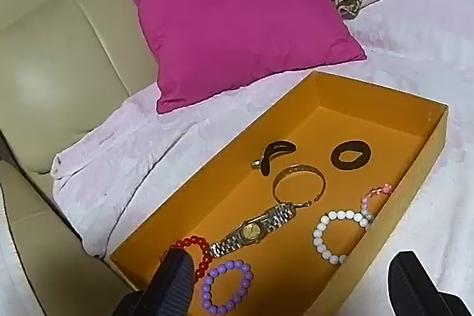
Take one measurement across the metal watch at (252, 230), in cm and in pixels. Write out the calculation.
True span ≈ 10.6 cm
Endpoints: (210, 254), (295, 208)
Span in pixels = √((295 - 210)² + (254 - 208)²) = 97 px
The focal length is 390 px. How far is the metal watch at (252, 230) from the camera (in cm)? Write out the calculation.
Distance = focal length × true span / span in pixels = 390 × 10.6 / 97 = 42.6 cm
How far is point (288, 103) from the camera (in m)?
0.523
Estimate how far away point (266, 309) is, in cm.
35.3
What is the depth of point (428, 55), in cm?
73.7
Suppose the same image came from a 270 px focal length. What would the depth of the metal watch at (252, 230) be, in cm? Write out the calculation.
Distance = focal length × true span / span in pixels = 270 × 10.6 / 97 = 29.5 cm
